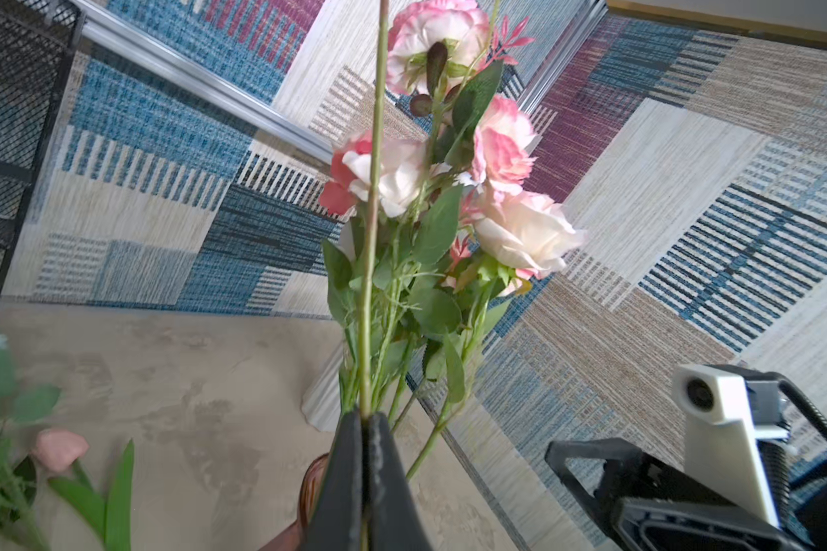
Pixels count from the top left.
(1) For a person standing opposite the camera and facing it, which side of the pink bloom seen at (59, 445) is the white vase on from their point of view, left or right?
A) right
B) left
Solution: B
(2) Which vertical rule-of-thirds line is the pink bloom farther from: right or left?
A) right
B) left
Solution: A
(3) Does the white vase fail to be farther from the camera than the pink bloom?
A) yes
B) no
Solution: B
